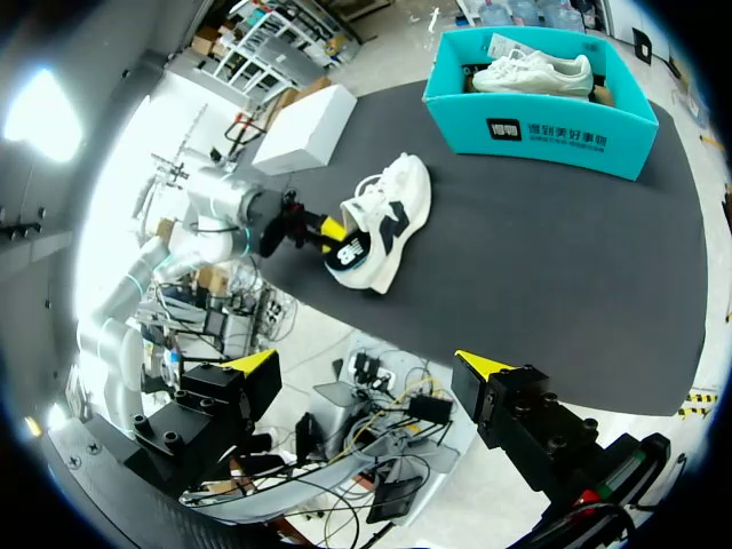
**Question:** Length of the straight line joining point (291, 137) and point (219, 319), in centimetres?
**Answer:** It's about 172 centimetres.

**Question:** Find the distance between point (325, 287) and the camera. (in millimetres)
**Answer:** Approximately 567 millimetres.

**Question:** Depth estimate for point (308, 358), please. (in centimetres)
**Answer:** 159 centimetres or so.

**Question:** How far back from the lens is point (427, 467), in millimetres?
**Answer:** Depth: 655 millimetres.

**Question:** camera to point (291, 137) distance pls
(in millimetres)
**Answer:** The camera is 678 millimetres from point (291, 137).

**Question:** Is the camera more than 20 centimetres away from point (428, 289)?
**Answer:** Yep

